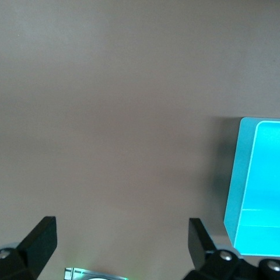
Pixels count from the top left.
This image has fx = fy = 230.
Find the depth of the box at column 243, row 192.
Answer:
48.7 cm
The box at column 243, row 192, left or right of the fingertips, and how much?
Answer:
24.0 cm to the right
